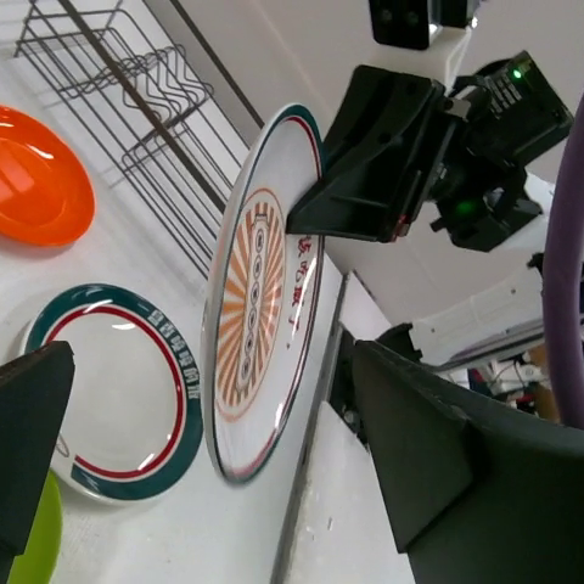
How far are the gripper fingertips from the orange plate at <15, 173>?
Options: 28.5 in | 15.0 in | 7.9 in
Answer:
15.0 in
